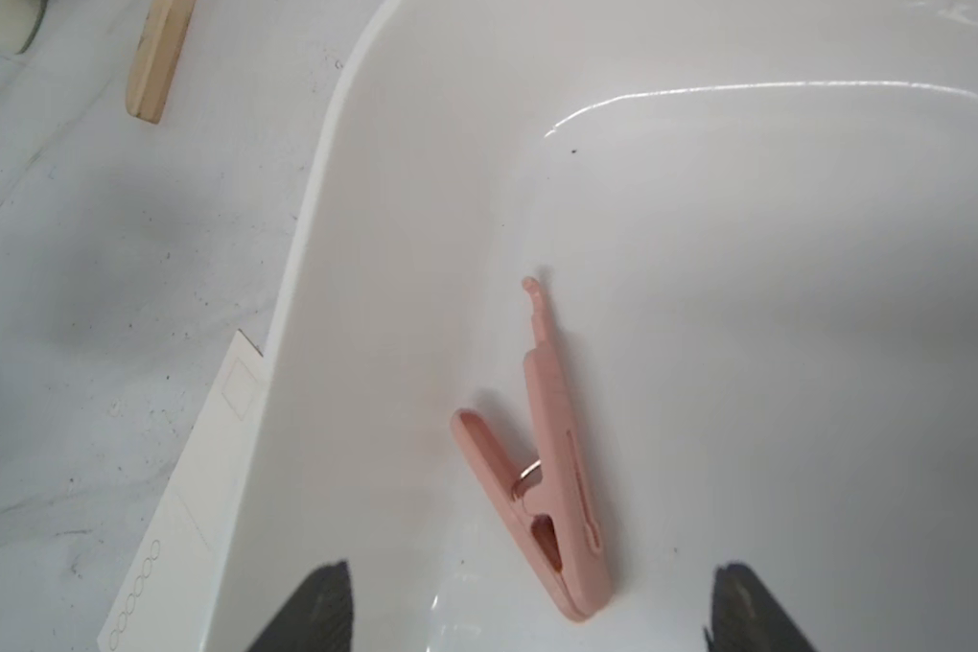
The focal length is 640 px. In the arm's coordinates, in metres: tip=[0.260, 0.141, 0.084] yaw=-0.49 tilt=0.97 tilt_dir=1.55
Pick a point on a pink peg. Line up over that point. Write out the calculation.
Pink peg: pixel (566, 454)
Spot straight below the gripper: (681, 568)
Error right in the image ~ -0.027 m
Error up in the image ~ 0.023 m
Image right, in the arm's axes = (cos(yaw), sin(yaw)) = (cos(-0.49), sin(-0.49)) = (0.882, -0.471)
Image up, in the arm's axes = (-sin(yaw), cos(yaw)) = (0.471, 0.882)
Move = error right * image right + error up * image up = -0.027 * (0.882, -0.471) + 0.023 * (0.471, 0.882) = (-0.013, 0.033) m
Target = tip + move = (0.260, 0.141) + (-0.013, 0.033) = (0.247, 0.174) m
Length of the move = sqrt((-0.013)**2 + 0.033**2) = 0.035 m
Lined up before the move (within 0.02 m)? 0.035 >= 0.02, so no
